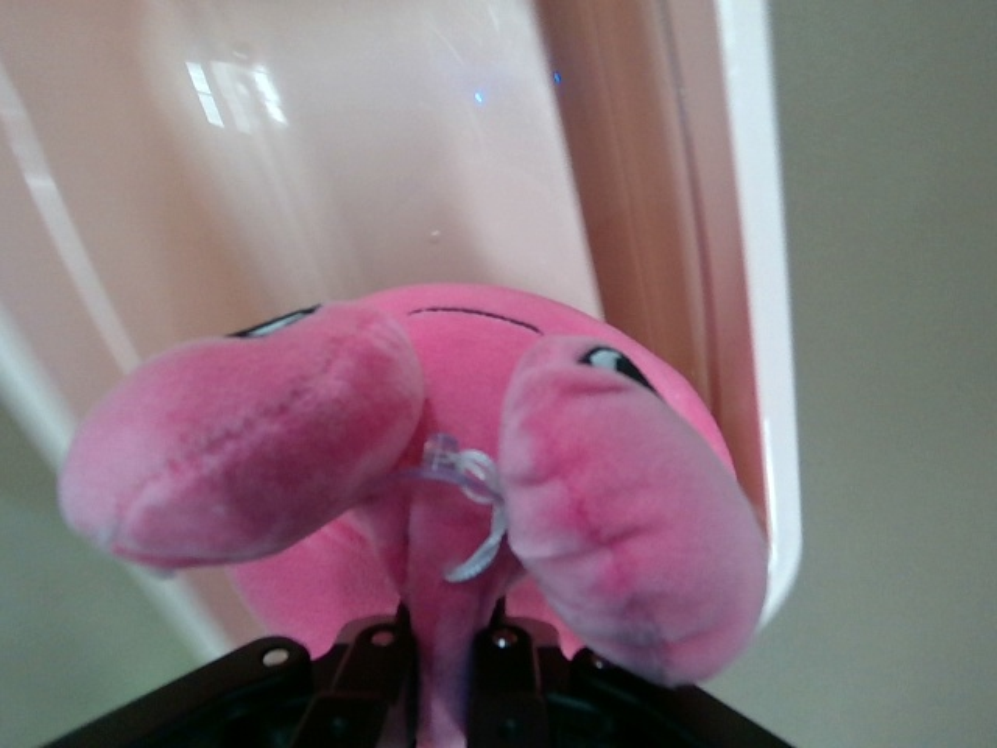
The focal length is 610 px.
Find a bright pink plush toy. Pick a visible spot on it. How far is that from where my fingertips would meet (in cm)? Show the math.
Where the fingertips would meet: at (462, 596), depth ≈ 16.4 cm
Bright pink plush toy: at (444, 451), depth ≈ 11.9 cm
Forward = object depth − fingertip depth = 11.9 − 16.4 = -4.5 cm
Right of the fingertips ≈ -0.1 cm
Down from the fingertips ≈ -4.5 cm
Distance = √(forward² + right² + down²) = √((-4.5)² + (-0.1)² + (-4.5)²) = 6.4 cm
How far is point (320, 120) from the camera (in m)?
0.273
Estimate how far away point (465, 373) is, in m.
0.128
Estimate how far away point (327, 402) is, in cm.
9.5
